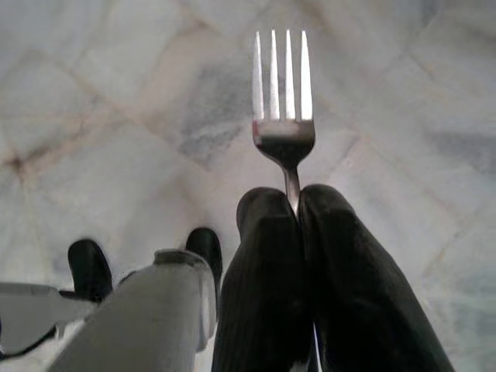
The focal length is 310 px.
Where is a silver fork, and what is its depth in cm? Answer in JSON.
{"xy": [284, 139], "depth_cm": 10.7}
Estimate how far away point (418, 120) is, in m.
0.628
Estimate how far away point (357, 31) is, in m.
0.634
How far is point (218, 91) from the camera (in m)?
0.638
